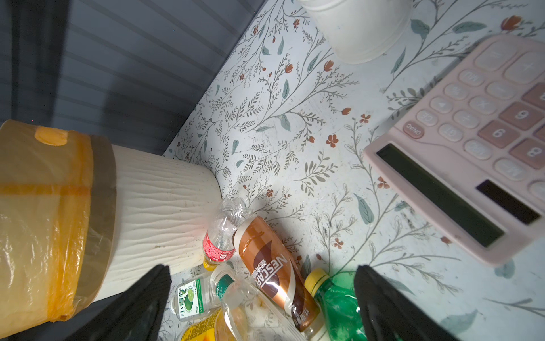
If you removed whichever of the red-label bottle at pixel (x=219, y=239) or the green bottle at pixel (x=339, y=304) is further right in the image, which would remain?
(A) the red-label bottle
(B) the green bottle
A
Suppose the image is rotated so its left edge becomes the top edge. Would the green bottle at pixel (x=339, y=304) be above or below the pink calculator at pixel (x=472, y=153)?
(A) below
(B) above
B
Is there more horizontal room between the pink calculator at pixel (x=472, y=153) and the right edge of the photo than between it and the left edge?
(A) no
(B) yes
A
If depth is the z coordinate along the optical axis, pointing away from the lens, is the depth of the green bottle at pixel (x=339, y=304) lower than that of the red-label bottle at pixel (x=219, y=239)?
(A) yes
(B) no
A
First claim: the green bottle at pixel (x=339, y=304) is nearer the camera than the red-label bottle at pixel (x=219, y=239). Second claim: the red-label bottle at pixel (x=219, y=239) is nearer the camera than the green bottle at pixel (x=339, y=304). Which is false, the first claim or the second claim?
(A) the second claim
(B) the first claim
A
